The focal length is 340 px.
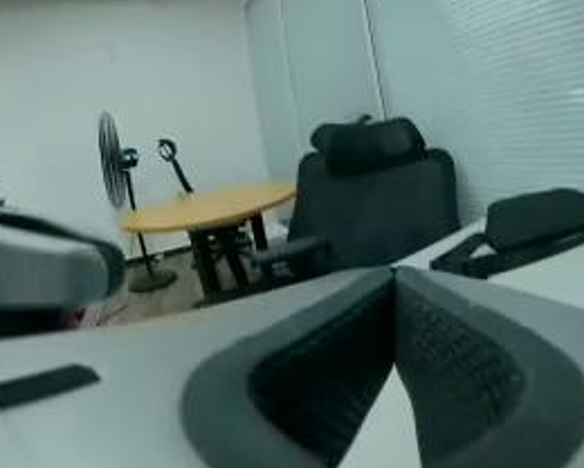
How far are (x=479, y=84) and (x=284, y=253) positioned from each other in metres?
0.750

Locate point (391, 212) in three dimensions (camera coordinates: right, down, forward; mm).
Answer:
(321, -60, 1099)

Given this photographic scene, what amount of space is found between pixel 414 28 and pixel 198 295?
2179 millimetres

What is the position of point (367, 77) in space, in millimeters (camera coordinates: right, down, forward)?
(308, -670, 1349)

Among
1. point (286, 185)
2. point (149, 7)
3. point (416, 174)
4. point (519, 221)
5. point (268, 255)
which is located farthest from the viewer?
point (149, 7)

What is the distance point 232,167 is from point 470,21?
274.8cm

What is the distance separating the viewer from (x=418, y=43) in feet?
3.265

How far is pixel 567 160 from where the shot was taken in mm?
664

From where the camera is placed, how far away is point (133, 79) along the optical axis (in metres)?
2.959

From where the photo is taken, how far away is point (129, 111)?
3026mm

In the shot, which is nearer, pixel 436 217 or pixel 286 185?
pixel 436 217

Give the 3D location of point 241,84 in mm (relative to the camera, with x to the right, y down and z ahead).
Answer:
(-540, -1375, 3112)

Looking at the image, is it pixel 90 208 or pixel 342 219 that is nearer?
pixel 342 219

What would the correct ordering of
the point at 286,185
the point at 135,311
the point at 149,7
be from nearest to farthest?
the point at 286,185
the point at 135,311
the point at 149,7

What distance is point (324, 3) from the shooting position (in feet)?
4.889

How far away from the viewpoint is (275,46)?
2.322m

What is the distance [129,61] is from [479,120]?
3.178 meters

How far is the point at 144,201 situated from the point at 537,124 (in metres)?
3.212

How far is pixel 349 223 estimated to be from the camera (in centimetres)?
115.0

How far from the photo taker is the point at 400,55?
1.101 m

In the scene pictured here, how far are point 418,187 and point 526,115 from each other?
0.426 meters

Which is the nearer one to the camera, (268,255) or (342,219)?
(268,255)

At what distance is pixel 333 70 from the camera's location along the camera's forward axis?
161.4 centimetres
